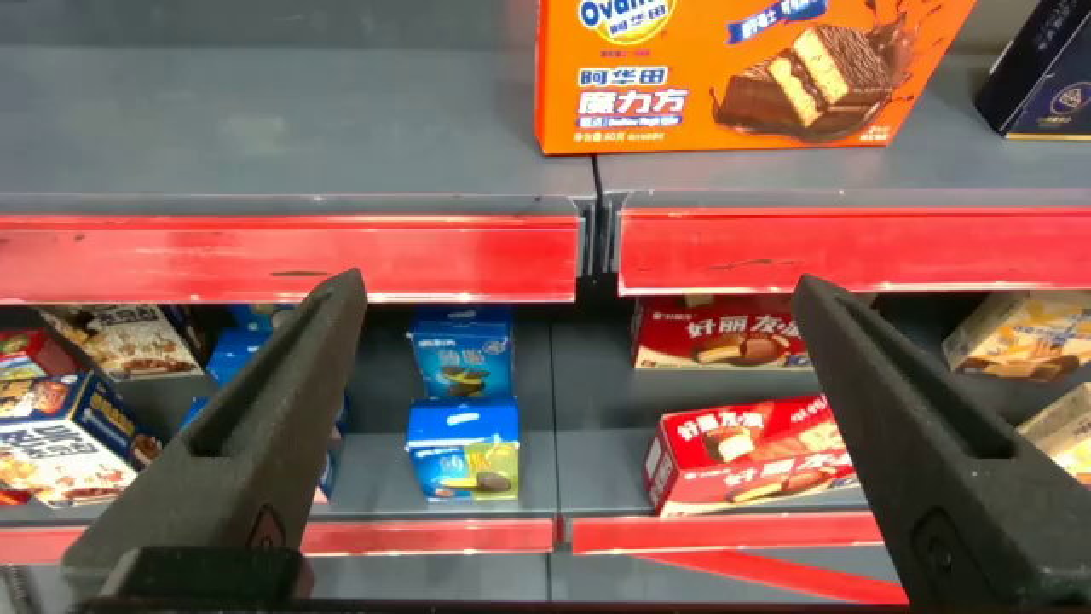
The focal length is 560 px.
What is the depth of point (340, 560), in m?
0.62
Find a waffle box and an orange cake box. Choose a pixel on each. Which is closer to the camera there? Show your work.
Waffle box: at (737, 454), depth: about 49.1 cm
Orange cake box: at (672, 75), depth: about 23.7 cm
Comparison: 23.7 < 49.1
Answer: orange cake box
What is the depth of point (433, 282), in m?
0.26
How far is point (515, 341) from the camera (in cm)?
67.9
